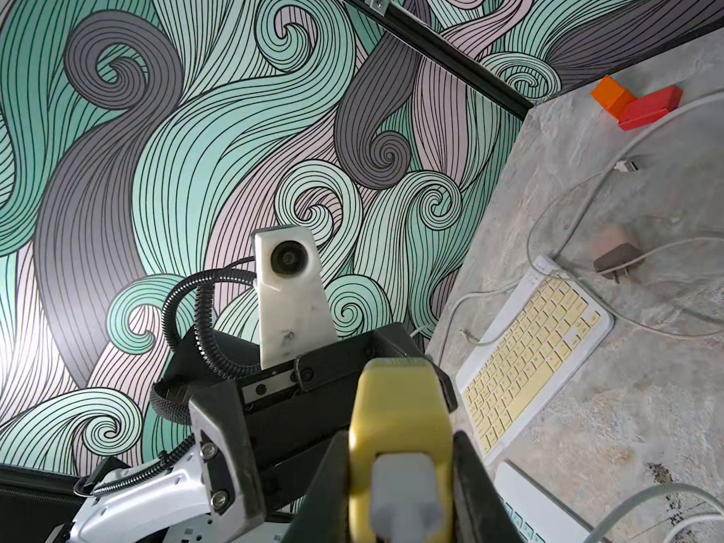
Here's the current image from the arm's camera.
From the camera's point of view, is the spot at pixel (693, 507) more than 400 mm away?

no

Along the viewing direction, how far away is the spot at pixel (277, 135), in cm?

66.2 cm from the camera.

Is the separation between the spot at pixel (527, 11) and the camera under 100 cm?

yes

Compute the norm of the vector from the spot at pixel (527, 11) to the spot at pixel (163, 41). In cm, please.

I'd say 62.4 cm.

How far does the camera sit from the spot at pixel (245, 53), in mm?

Around 630 mm.

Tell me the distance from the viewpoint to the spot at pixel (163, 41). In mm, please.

It's roughly 614 mm from the lens.

